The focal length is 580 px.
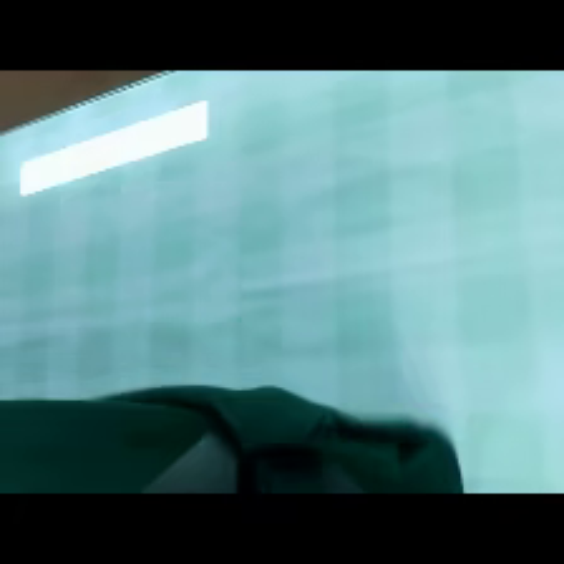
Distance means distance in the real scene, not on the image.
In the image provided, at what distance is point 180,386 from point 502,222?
0.256 metres

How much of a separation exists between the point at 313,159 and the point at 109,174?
0.652ft

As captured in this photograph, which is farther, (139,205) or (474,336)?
(139,205)

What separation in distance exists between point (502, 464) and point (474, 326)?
82mm

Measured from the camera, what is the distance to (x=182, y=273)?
46.8cm

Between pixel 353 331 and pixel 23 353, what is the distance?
317mm

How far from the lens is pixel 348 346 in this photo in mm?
390

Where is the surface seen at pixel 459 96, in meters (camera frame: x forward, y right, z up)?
(0.388, 0.144, 0.145)

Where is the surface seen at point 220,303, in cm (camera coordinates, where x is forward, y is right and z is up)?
(44.5, -1.9, 0.8)

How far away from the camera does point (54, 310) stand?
52.8 cm

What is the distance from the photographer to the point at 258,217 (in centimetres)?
44.5

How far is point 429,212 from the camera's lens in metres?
0.383

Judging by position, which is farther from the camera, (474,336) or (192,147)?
(192,147)

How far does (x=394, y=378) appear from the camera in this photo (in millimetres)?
372

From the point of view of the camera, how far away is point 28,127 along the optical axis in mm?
590

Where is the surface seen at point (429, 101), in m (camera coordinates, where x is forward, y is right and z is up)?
(0.398, 0.127, 0.146)

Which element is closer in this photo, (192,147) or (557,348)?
(557,348)

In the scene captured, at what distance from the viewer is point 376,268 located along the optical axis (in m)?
0.392

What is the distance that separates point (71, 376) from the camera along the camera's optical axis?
19.86 inches

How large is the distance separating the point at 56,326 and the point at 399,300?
0.308 m

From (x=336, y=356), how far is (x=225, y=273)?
0.370 ft
